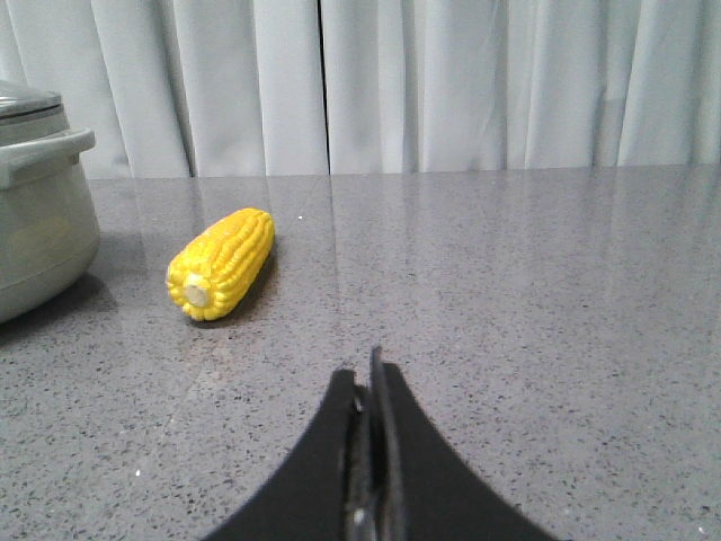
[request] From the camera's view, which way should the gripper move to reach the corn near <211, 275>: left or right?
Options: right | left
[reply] left
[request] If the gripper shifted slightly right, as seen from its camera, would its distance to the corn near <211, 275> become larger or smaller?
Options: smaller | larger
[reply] larger
